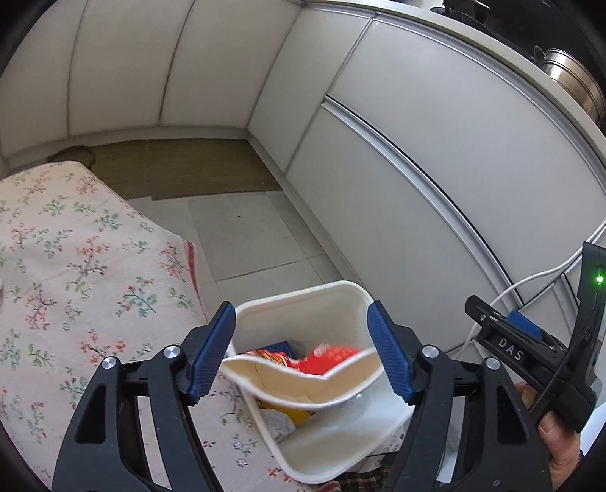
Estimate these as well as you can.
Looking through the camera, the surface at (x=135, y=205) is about 22 inches away.
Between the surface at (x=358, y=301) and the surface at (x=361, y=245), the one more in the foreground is the surface at (x=358, y=301).
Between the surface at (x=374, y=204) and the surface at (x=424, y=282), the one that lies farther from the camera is the surface at (x=374, y=204).
